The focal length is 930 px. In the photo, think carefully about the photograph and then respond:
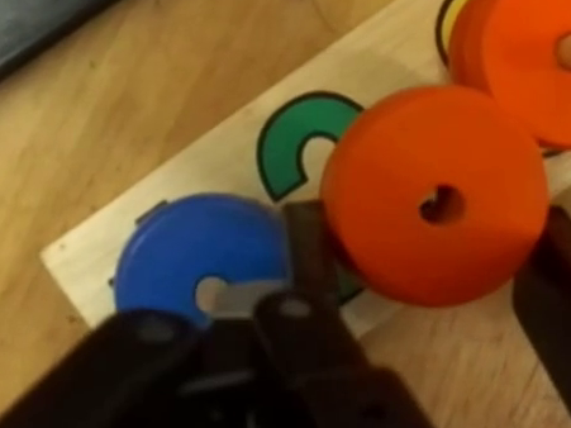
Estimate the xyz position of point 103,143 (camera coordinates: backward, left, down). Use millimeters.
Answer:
(-195, 39, -15)

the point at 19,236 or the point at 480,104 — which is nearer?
the point at 480,104

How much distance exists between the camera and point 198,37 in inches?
7.69

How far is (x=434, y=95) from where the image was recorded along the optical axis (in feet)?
0.495

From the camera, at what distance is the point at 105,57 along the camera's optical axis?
19.4 cm

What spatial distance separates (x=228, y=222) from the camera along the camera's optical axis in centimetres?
17.2

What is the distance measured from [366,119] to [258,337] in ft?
0.156

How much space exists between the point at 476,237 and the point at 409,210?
0.039 ft

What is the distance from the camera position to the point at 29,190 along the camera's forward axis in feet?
0.640

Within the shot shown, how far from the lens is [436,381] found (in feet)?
0.689

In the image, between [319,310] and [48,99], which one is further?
[48,99]

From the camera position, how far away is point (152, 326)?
11.9cm

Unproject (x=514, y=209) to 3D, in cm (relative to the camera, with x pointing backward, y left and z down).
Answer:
(-15.3, -3.7, -0.1)

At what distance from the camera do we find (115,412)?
10.4 centimetres

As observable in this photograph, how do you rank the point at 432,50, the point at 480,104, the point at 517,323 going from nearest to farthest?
the point at 480,104
the point at 432,50
the point at 517,323

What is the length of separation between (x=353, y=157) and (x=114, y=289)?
54mm

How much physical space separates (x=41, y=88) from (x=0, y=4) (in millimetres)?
22

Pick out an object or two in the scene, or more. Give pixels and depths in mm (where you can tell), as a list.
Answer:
- blue disc [191,241]: 172 mm
- orange ring [432,258]
- wooden platform [217,165]: 191 mm
